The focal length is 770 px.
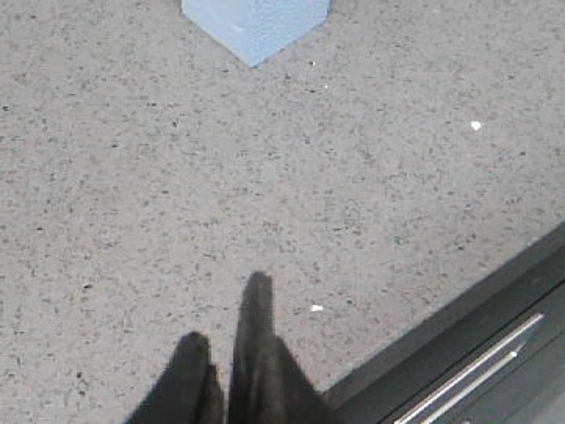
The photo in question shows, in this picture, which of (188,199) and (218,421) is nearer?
(218,421)

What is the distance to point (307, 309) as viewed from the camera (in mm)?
337

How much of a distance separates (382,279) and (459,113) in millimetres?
112

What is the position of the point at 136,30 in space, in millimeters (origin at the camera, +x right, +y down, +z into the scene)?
(-83, -104, 435)

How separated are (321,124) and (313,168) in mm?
30

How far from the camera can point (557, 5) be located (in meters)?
0.46

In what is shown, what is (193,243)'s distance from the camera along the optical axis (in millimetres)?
354

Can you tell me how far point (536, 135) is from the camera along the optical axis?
0.40 metres

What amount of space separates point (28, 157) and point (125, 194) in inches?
2.21

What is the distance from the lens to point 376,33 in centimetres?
44.0

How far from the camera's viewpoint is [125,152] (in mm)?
383

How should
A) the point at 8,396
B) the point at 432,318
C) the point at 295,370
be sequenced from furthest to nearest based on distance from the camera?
1. the point at 432,318
2. the point at 8,396
3. the point at 295,370

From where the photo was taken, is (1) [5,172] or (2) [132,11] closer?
(1) [5,172]

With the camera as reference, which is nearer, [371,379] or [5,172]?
[371,379]

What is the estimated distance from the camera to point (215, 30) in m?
0.43

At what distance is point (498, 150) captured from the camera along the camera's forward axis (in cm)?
39.4

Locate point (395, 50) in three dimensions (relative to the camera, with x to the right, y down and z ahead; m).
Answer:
(0.062, -0.090, 0.433)

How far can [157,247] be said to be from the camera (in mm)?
351

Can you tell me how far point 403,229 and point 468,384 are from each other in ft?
1.03

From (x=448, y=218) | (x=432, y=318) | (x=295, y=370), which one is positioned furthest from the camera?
(x=448, y=218)

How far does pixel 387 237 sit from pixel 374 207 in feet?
0.06

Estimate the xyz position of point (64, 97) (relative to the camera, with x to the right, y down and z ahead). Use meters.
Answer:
(-0.116, -0.061, 0.403)

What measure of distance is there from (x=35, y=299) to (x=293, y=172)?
5.37 inches
